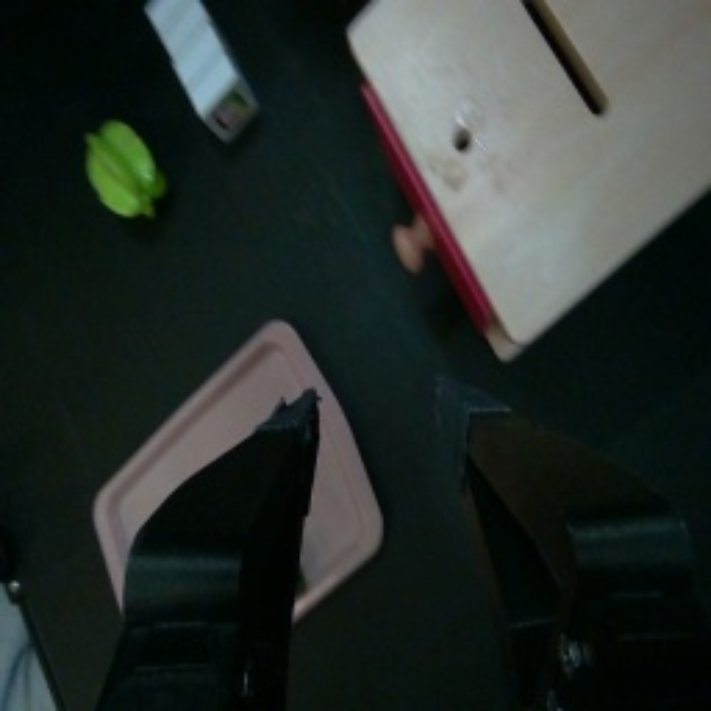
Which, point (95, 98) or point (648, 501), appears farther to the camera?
point (95, 98)

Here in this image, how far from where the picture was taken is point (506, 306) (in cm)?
20.3

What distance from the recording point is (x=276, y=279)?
1.170ft

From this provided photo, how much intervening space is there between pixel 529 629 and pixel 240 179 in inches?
13.59

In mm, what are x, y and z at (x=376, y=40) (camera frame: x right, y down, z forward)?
(11, -124, 227)

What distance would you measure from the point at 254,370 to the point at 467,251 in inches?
8.01

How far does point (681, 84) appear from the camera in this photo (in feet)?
0.626

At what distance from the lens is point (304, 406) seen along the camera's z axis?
12.8 centimetres

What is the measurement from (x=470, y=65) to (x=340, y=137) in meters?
0.156

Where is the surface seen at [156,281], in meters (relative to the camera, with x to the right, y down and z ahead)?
(-0.176, -0.050, 0.387)

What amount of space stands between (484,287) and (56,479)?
0.406 m

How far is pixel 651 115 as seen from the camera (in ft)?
0.632

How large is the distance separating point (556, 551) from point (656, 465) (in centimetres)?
25.8

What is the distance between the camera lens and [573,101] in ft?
0.660

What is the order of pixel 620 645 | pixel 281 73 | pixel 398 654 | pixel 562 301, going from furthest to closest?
pixel 281 73
pixel 398 654
pixel 562 301
pixel 620 645

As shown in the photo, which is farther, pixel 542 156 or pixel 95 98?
pixel 95 98

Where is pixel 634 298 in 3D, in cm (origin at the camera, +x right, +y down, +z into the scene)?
(18.5, -2.9, 28.6)

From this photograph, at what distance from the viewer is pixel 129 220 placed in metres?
0.399

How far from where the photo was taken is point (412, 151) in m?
0.218

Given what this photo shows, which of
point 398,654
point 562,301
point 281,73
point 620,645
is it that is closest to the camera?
point 620,645

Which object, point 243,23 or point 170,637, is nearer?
point 170,637

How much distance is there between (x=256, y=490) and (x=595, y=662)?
0.062 m

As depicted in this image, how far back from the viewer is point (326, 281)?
0.345 meters
